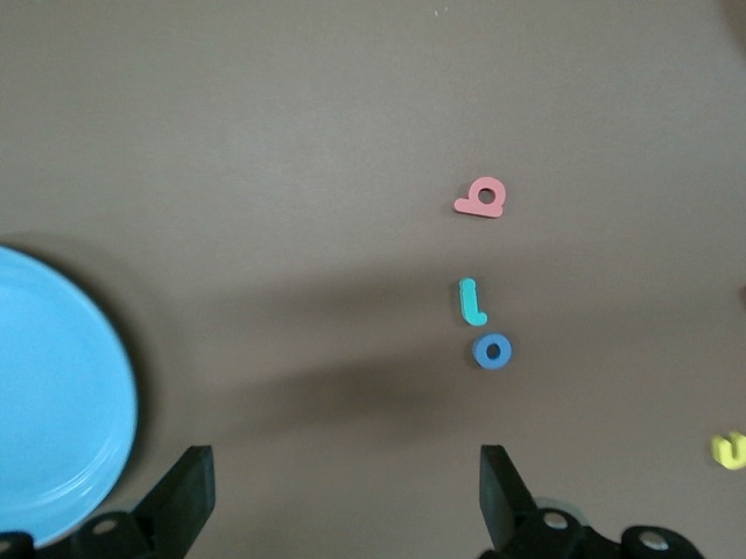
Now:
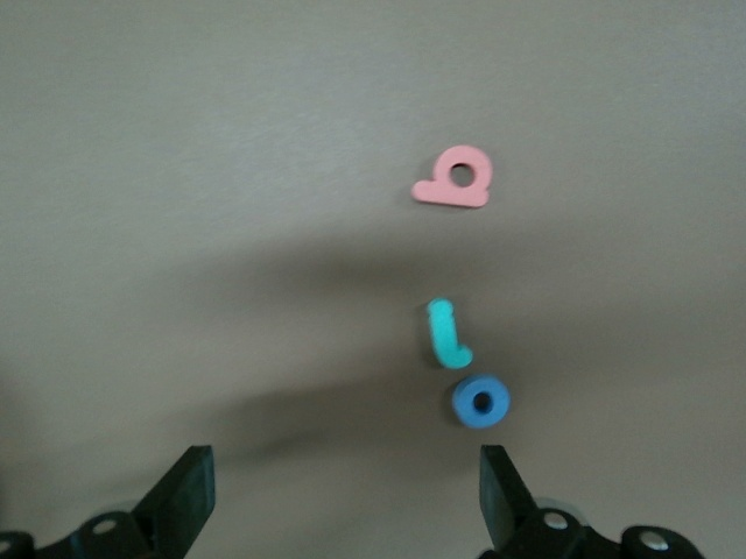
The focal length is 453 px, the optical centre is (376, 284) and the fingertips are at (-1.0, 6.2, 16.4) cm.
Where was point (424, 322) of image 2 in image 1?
[455, 293]
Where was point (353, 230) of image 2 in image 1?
[412, 228]
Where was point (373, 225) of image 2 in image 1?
[425, 226]
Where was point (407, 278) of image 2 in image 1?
[446, 263]
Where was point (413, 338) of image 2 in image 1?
[446, 305]
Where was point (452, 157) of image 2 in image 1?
[480, 184]
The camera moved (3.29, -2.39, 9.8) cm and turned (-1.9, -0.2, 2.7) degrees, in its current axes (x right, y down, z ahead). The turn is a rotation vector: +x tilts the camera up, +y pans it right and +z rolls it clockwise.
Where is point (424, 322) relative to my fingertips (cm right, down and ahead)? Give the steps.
Match in image 1: (455, 293)
Lens distortion: small
With the camera's turn undone = (455, 293) rotated by (1.9, 0.2, -2.7) degrees = (457, 274)
Shift in y = 274 - 322 = -48 px
Pixels from centre = 274 - 284 = -10 px
Depth = (focal length * move down - pixels from centre * move ahead) / shift = (453 * (-2.39) - (-10) * 9.8) / (-48) = (-1082.67 - (-98)) / (-48) = -984.67 / (-48) = 20.5 cm
Right of the camera = (x - centre x) * depth / focal length = (424 - 376) * 20.5 / 453 = 2.2 cm
Down from the camera = (y - centre y) * depth / focal length = (322 - 284) * 20.5 / 453 = 1.7 cm
From the fingertips = (right, down, depth) - fingertips = (2.2, 1.7, 20.5) - (-1.0, 6.2, 16.4) = (3.2, -4.5, 4.1) cm
Between the fingers? no
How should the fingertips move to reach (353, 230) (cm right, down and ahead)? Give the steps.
Match in image 1: (412, 228)
Lens distortion: small
With the camera's turn undone = (412, 228) rotated by (1.9, 0.2, -2.7) degrees = (411, 211)
Shift in x = 411 - 353 = 58 px
Pixels from centre = 411 - 376 = 35 px
Depth = (focal length * move right - pixels from centre * move ahead) / shift = (453 * 3.29 - 35 * 9.8) / 58 = (1490.37 - 343) / 58 = 1147.37 / 58 = 19.8 cm
Right of the camera = (x - centre x) * depth / focal length = (353 - 376) * 19.8 / 453 = -1.0 cm
Down from the camera = (y - centre y) * depth / focal length = (230 - 284) * 19.8 / 453 = -2.4 cm
From the fingertips = (right, down, depth) - fingertips = (-1.0, -2.4, 19.8) - (-1.0, 6.2, 16.4) = (0.0, -8.6, 3.4) cm
Between the fingers? no
